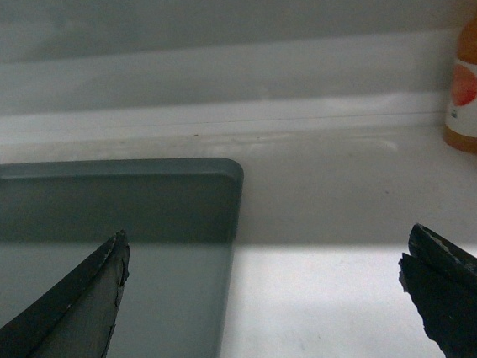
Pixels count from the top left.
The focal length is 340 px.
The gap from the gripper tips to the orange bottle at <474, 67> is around 34.5 centimeters.
